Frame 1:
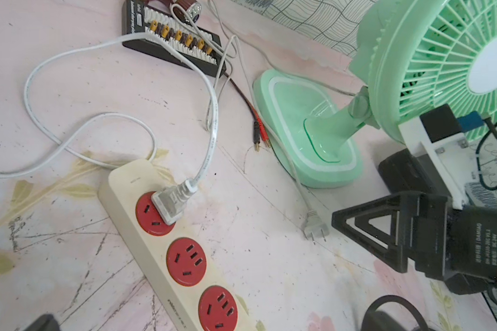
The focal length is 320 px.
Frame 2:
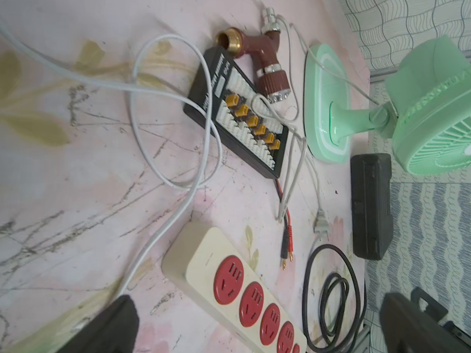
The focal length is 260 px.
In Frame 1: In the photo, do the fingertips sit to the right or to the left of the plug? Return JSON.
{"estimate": "right"}
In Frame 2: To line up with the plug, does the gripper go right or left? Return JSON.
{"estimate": "right"}
